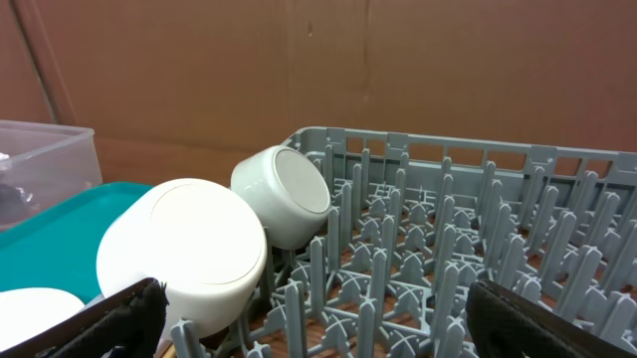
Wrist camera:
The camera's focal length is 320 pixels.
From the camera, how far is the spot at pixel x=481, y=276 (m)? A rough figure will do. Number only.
0.34
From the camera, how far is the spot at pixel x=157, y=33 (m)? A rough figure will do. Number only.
0.68
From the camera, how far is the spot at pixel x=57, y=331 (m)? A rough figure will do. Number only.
0.06
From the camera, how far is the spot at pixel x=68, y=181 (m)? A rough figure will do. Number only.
0.51
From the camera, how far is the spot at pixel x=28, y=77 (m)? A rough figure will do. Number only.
0.87
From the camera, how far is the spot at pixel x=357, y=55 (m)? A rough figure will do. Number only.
0.56
